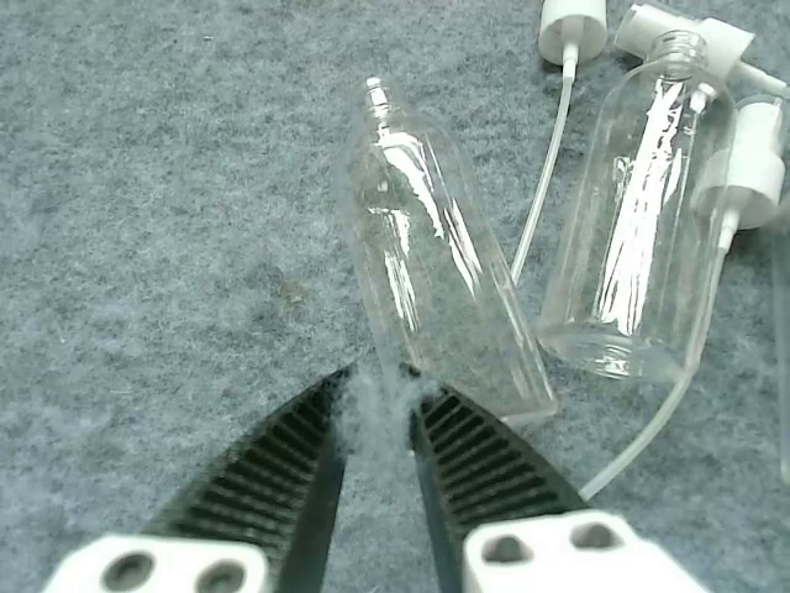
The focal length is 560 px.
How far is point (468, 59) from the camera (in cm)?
20.8
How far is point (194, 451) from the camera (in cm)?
16.6
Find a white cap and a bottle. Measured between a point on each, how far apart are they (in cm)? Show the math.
White cap: pixel (646, 21), depth ≈ 19.6 cm
Bottle: pixel (632, 284), depth ≈ 15.7 cm
Gap across the image ≈ 9.6 cm
Depth gap = 19.6 − 15.7 = 3.9 cm
Total distance = √(gap across the image² + depth gap²) = √(9.6² + 3.9²) = 10.4 cm
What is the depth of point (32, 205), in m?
0.190
